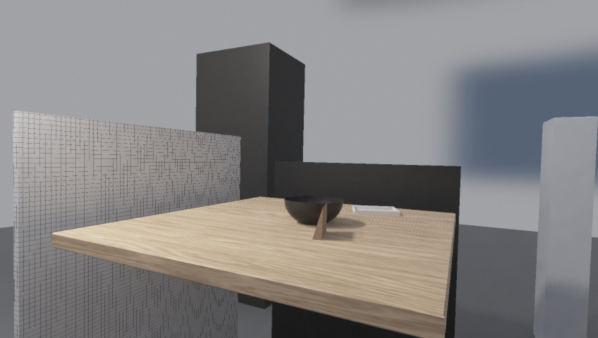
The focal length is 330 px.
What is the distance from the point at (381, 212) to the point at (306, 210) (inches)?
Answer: Around 12 inches.
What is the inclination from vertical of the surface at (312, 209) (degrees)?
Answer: Around 13°.
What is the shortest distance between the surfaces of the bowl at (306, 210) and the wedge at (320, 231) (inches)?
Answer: Around 1 inch.
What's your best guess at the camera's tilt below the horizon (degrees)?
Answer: Around 2°.
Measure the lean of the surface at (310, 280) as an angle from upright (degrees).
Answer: Around 90°.
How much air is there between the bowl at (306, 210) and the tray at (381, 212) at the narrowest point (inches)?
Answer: Around 5 inches.
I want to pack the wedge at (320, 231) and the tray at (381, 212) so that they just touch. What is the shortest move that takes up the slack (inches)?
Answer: Around 10 inches.
